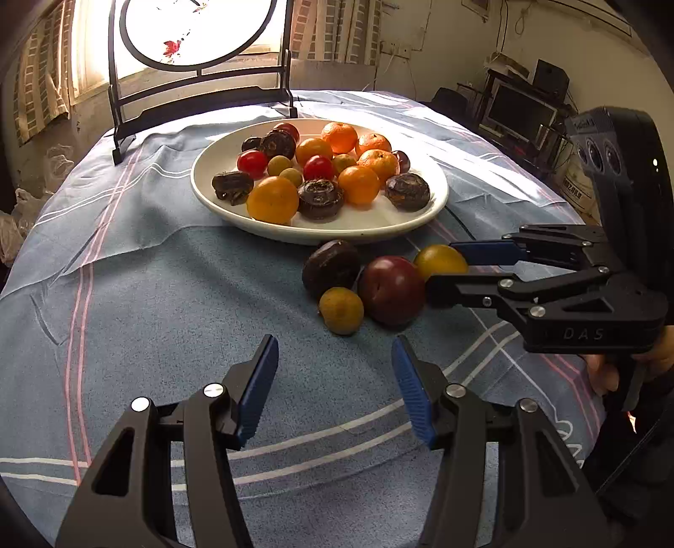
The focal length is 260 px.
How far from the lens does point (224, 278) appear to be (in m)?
0.16

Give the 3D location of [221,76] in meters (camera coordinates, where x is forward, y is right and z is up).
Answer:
(0.344, -0.212, 0.378)

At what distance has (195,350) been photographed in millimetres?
131

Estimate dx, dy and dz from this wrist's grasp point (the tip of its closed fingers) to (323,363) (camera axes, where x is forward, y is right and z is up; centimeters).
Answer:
(0.6, -0.6, -1.3)

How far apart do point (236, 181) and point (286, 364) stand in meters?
0.15

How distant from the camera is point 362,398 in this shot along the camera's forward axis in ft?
0.41

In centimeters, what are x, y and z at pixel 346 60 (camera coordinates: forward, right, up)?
(82.8, 5.3, 93.2)

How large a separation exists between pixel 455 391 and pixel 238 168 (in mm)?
256

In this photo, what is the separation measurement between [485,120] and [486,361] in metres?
1.78

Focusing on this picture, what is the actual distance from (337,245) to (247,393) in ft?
0.32

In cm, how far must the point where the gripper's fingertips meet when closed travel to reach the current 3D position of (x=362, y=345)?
2.3

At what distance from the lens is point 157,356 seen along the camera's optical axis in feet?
0.41

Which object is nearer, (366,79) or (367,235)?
(367,235)

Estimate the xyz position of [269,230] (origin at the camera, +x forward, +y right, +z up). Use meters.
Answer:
(0.157, -0.040, 0.029)

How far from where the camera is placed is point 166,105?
0.33m

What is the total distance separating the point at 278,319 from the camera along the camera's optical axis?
5.93 inches

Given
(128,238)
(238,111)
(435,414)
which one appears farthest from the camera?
(238,111)

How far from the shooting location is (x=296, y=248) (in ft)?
0.62

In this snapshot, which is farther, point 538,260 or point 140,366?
point 538,260

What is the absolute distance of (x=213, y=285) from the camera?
0.523 ft

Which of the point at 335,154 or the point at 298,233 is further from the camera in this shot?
the point at 335,154

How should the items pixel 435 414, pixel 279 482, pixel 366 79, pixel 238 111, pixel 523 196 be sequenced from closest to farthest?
pixel 435 414
pixel 279 482
pixel 523 196
pixel 238 111
pixel 366 79

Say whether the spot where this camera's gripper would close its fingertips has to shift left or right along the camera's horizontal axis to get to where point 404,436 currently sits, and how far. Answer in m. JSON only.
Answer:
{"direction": "right", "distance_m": 0.037}

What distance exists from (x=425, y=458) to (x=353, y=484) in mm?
40

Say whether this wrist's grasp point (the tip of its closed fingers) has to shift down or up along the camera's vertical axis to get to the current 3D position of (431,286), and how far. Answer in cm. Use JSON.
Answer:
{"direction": "up", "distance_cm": 2.9}

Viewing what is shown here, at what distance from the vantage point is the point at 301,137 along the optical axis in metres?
0.31

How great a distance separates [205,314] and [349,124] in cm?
30.9
